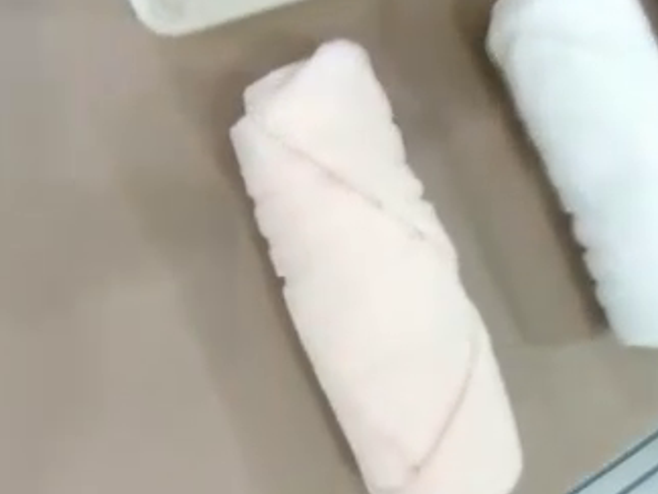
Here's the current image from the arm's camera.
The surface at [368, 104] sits 12.4 inches from the camera.
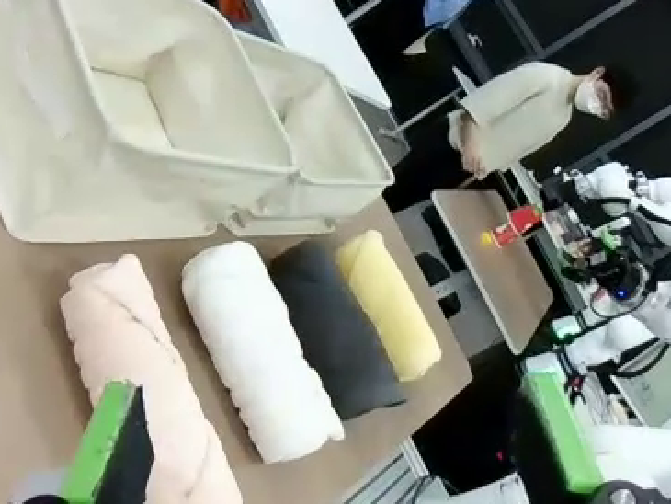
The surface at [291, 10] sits 58.8 inches from the camera.
